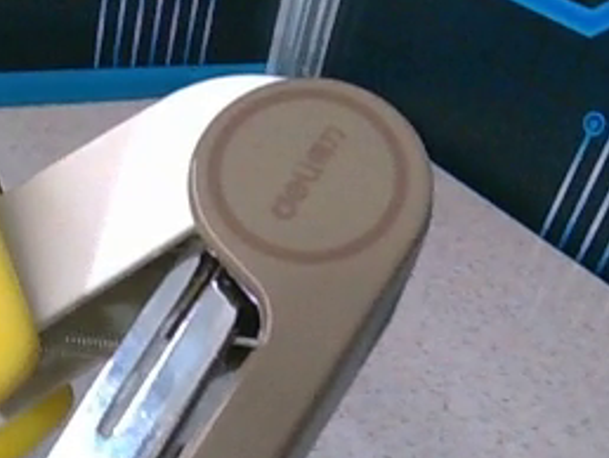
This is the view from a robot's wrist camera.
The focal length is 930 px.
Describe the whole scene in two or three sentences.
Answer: A beige and white stapler with a round end marked "deli" fills much of the view, with its shiny metal inner part showing between its open arms. Yellow parts, likely the gripper's fingers, show at the left edge. Behind it are a pale speckled surface and a dark area with blue and white lines resembling circuit traces.
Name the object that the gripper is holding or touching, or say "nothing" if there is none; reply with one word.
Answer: Stapler
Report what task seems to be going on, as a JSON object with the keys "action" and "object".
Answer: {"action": "grasping or handling", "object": "stapler"}
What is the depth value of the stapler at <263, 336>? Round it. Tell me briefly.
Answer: 9 centimeters, roughly.
